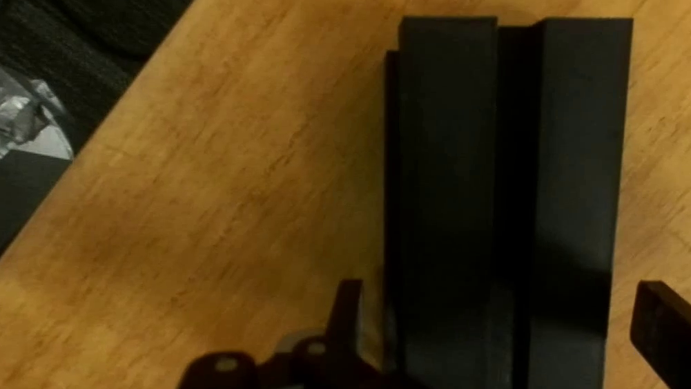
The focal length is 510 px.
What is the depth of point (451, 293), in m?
0.144
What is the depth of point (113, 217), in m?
0.165
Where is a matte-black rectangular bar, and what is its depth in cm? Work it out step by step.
Pixel: (585, 48)
Edges: (535, 212), (616, 214)
Apparent span = √((616 - 535)² + (214 - 212)²) = 81 px
Physical span ≈ 2.3 cm
Depth = focal length × physical span / apparent span = 510 × 2.3 / 81 = 14.5 cm
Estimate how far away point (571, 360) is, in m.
0.152
